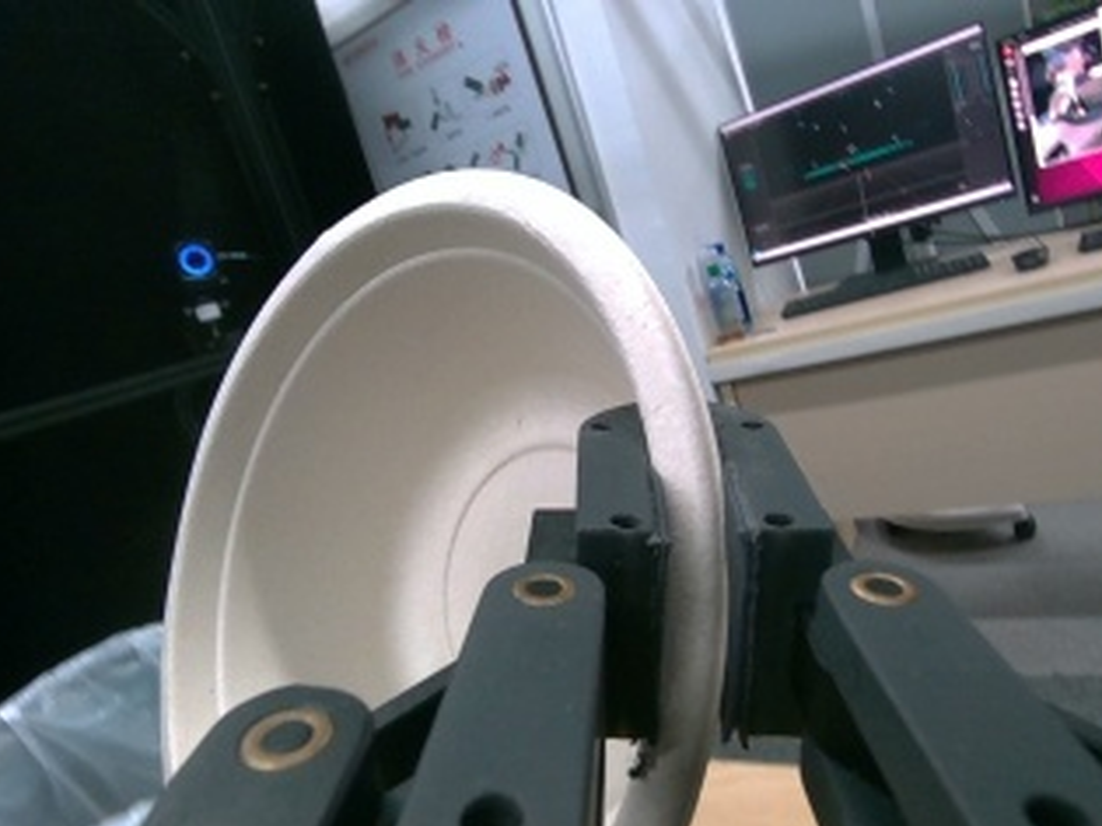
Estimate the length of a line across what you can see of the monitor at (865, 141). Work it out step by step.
Physical size ≈ 36.6 cm
Edge pixels: (840, 77), (901, 230)
Size in pixels = √((901 - 840)² + (230 - 77)²) = 165 px
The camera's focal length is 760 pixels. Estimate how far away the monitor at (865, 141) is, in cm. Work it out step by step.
Depth = focal length × physical size / size in pixels = 760 × 36.6 / 165 = 168.6 cm
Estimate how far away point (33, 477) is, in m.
1.242
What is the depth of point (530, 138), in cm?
160.1
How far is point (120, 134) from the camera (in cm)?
143.0
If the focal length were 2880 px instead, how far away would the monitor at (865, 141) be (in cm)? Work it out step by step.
Depth = focal length × physical size / size in pixels = 2880 × 36.6 / 165 = 638.8 cm
